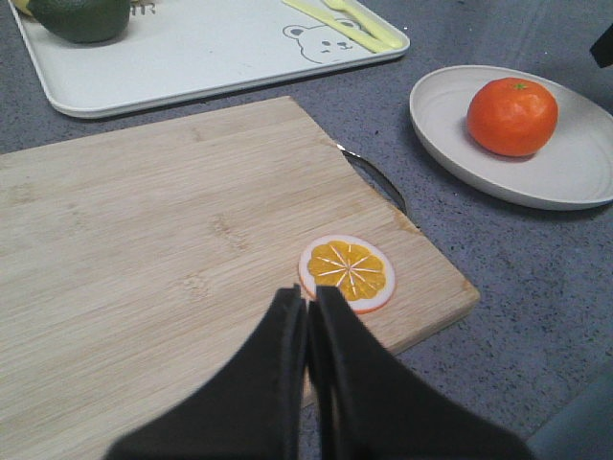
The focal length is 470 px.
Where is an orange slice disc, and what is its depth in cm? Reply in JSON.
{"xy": [346, 263], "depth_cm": 28.7}
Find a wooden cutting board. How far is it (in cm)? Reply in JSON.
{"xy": [151, 239], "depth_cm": 28.8}
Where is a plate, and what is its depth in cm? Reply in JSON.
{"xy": [567, 176], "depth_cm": 41.1}
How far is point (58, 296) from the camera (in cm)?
25.2
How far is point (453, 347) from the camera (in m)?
0.277
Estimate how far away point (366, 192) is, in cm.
34.2
